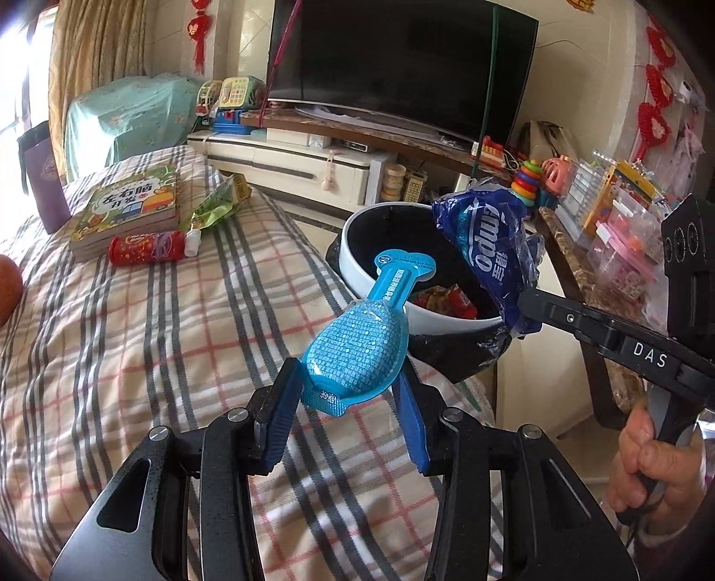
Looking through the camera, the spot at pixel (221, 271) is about 24.2 cm away.
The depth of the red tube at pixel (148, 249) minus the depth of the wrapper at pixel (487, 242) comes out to 8.0 cm.
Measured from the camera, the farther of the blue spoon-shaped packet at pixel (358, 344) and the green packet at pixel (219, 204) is the green packet.
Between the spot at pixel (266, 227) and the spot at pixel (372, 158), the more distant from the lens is the spot at pixel (372, 158).
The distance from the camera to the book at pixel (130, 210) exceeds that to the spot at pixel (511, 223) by 13.2 cm.
